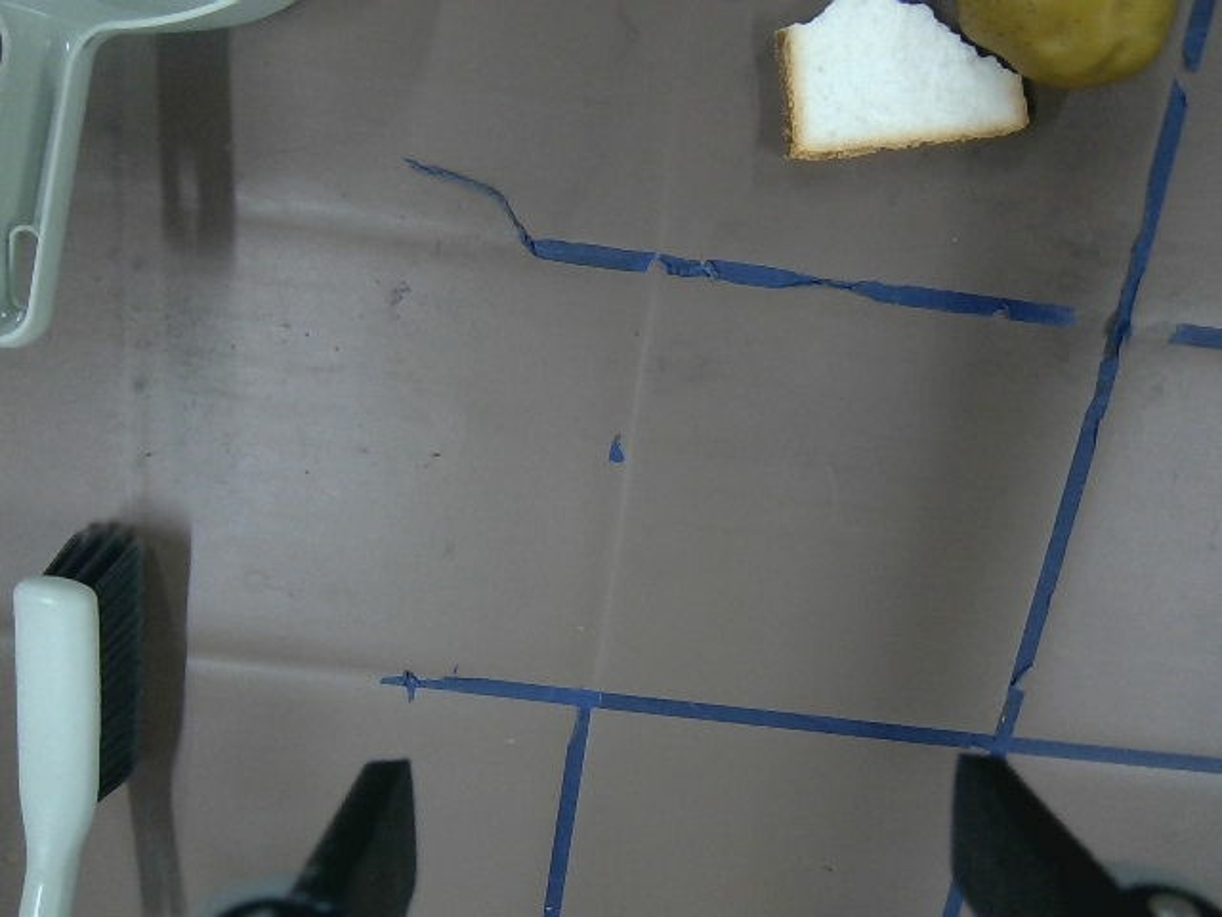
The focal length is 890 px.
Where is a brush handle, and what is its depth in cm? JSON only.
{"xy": [52, 610], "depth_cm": 41.2}
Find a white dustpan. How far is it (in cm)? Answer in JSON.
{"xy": [48, 37], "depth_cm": 35.1}
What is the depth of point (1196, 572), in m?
0.48
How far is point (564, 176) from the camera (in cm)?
42.1
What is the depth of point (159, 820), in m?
0.51
